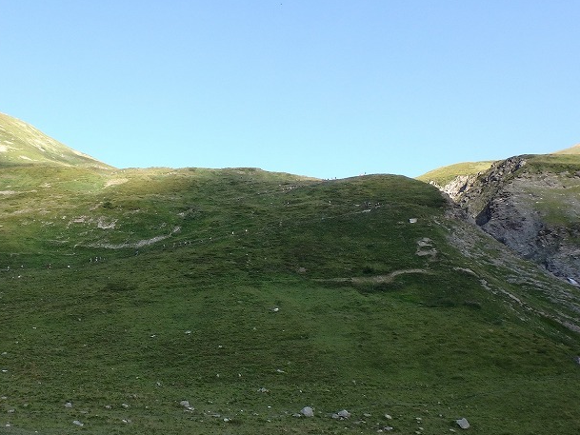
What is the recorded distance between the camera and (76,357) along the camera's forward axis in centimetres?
4335

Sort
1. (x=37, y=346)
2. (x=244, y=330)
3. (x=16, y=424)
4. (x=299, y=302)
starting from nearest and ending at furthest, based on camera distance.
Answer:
(x=16, y=424) → (x=37, y=346) → (x=244, y=330) → (x=299, y=302)

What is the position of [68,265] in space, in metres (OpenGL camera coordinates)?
(-34.46, -7.47, -74.97)

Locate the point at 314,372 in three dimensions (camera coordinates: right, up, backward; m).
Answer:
(2.13, -14.21, -46.25)

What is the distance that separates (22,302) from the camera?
55.9 metres

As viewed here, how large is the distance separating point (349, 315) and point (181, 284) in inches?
856

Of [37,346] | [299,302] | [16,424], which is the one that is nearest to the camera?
[16,424]

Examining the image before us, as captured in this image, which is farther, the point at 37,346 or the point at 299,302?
the point at 299,302

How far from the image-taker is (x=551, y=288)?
77.6 m

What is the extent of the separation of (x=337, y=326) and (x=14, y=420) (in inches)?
1426

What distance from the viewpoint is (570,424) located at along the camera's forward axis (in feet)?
137

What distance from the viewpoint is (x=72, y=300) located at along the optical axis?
57594 mm

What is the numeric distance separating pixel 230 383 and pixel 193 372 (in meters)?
3.56

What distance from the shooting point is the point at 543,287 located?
76989 millimetres

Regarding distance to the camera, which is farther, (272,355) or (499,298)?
(499,298)

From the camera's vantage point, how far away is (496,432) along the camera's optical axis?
38.6 metres

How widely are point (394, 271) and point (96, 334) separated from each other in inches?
1654

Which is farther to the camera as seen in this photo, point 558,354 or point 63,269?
point 63,269

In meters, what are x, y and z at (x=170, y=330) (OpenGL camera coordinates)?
(-12.69, -12.07, -52.01)

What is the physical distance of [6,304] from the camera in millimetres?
54897

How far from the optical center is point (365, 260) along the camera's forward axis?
3034 inches

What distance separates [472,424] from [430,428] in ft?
14.0

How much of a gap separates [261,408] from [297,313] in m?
22.1
